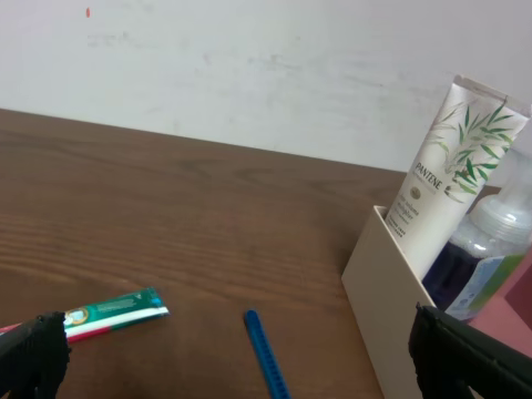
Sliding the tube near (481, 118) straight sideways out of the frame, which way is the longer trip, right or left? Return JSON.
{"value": "left"}
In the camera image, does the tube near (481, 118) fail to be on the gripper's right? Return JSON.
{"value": "no"}
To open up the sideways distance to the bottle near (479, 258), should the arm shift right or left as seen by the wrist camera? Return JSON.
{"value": "left"}
